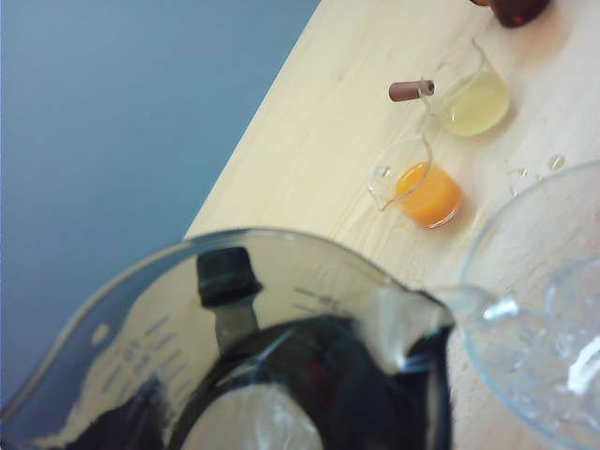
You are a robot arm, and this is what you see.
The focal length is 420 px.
Find the distance between the spot at (480, 430) and the camera.
Answer:
27.7 cm from the camera.
Find the distance between the spot at (394, 66) and the camera.
Answer:
52.1 cm from the camera.
Find the distance between the spot at (573, 110) and the camera.
Answer:
33.1 cm from the camera.
Find the distance between the spot at (85, 291) and the camera.
Answer:
66.9 cm from the camera.
Find the distance between the spot at (502, 145) and the camera.
Answer:
36.1 cm from the camera.
Find the distance between the spot at (477, 370) and the camera.
Answer:
29.4 cm from the camera.
